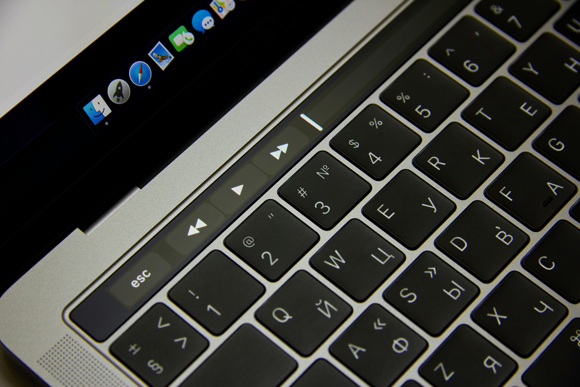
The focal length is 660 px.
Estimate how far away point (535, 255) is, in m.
0.144
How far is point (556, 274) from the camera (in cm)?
14.3
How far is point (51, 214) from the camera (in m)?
0.148
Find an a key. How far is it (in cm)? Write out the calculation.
Position in the image: (216, 292)
Edge pixels: (171, 299), (262, 286)
Size in pixels = sqrt((262 - 171)^2 + (299 - 286)^2) = 92 px
True size ≈ 1.9 cm
Distance from the camera = focal length * true size / size in pixels = 660 * 1.9 / 92 = 13.6 cm
